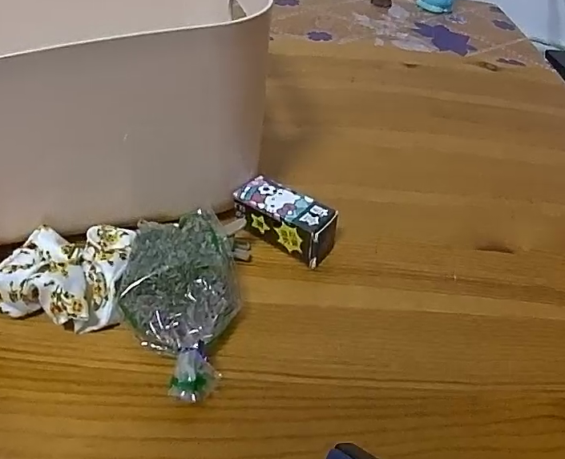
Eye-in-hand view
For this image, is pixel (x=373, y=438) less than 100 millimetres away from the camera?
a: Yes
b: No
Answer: b
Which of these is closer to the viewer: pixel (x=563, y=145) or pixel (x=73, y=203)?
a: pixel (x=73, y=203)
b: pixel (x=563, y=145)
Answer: a
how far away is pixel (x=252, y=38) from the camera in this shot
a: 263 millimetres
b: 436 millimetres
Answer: a
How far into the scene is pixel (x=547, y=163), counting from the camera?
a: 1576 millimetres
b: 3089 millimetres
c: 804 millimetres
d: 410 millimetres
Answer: d
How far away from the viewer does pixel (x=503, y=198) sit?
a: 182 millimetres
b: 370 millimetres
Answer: b
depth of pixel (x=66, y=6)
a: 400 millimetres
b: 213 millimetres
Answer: a
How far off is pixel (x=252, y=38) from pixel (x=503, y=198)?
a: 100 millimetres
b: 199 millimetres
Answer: b
